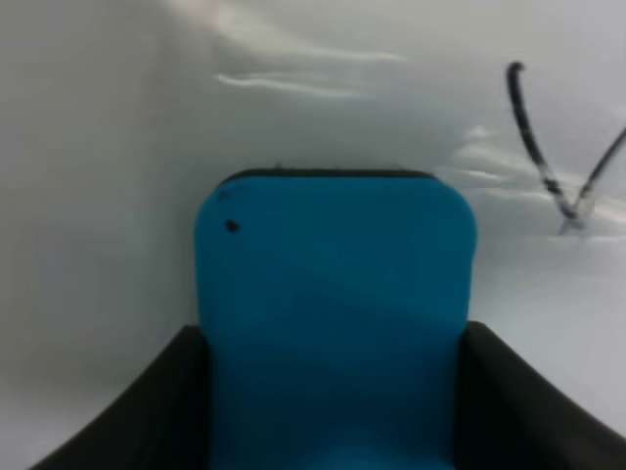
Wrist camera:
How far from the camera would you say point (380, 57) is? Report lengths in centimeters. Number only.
13.9
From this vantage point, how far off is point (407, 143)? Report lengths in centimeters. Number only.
14.3
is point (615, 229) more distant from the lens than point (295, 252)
Yes
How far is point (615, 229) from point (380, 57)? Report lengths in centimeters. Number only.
7.3
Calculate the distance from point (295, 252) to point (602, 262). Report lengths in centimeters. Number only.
8.1
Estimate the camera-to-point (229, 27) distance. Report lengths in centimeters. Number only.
13.8
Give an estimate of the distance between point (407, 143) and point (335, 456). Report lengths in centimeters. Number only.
7.4
